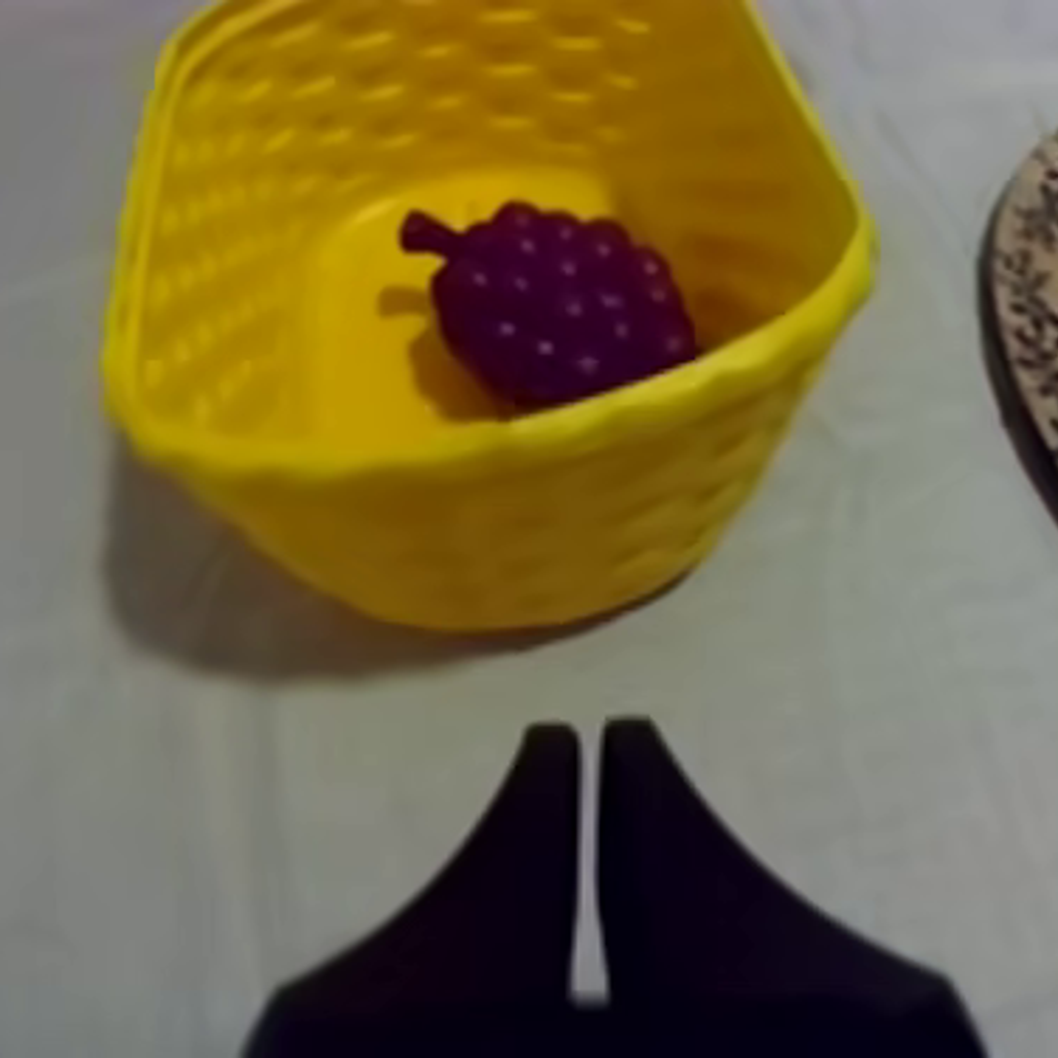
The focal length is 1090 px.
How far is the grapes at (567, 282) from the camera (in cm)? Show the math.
Real size ≈ 7.5 cm
Edges: (436, 326), (658, 252)
Size in the image = √((658 - 436)² + (326 - 252)²) = 234 px
Distance = focal length · real size / size in the image = 1090 · 7.5 / 234 = 34.9 cm
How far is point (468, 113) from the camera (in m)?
0.408
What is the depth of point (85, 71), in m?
0.523
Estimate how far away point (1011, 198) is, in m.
0.391
